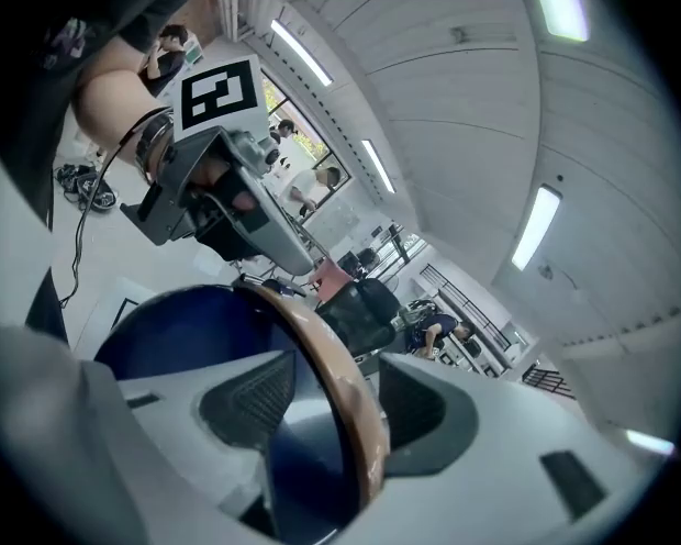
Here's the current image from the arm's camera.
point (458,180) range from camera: 5.7ft
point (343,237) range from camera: 15.8ft
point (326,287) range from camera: 8.4ft
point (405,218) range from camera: 13.1ft
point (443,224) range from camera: 9.4ft
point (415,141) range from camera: 5.9ft
